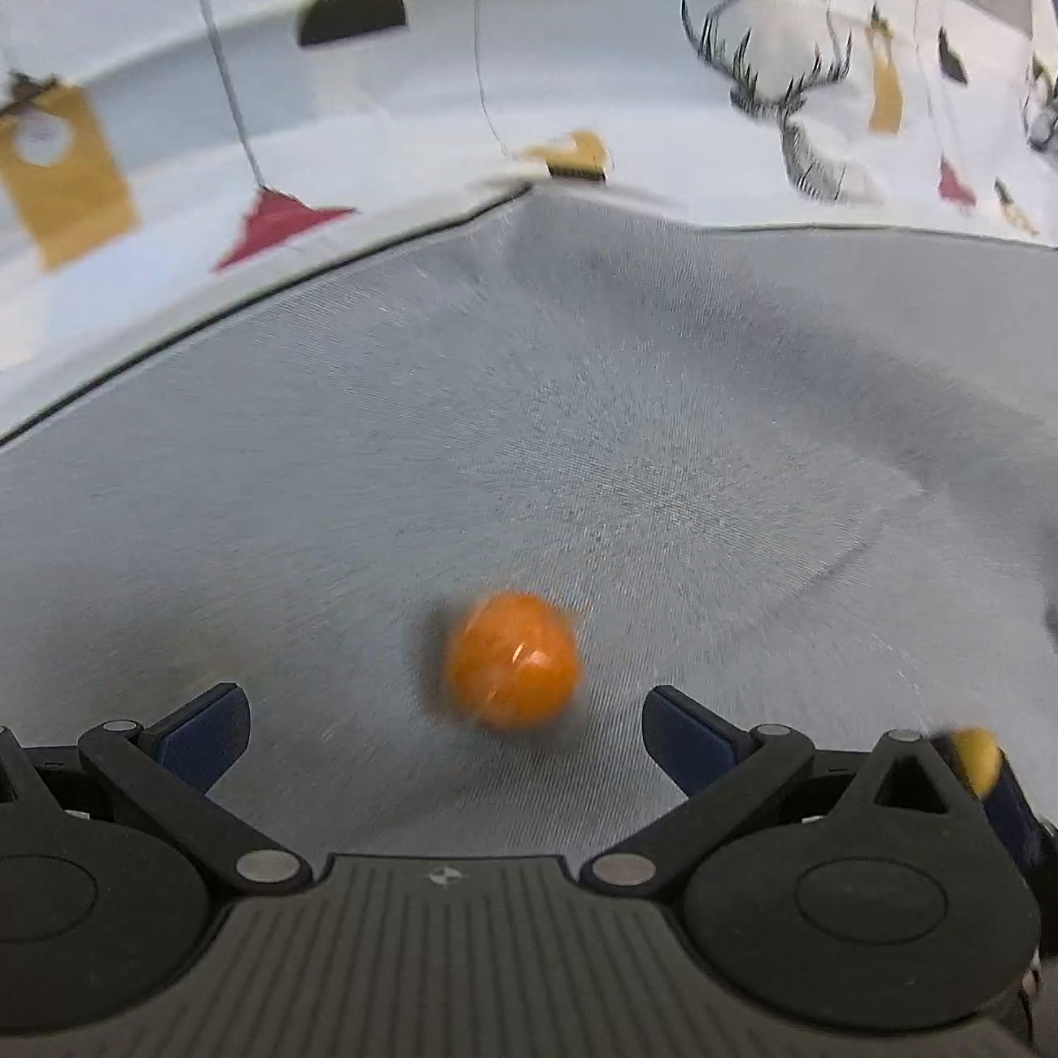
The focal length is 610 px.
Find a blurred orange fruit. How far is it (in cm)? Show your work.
Position in the image: (514, 660)
Edge pixels: (443, 661), (582, 661)
Size in pixels = 582 - 443 = 139 px
Actual size ≈ 3.6 cm
Depth = focal length * actual size / size in pixels = 610 * 3.6 / 139 = 15.8 cm
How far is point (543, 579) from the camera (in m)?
0.18
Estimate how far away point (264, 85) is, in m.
0.23
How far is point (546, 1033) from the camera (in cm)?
3.7
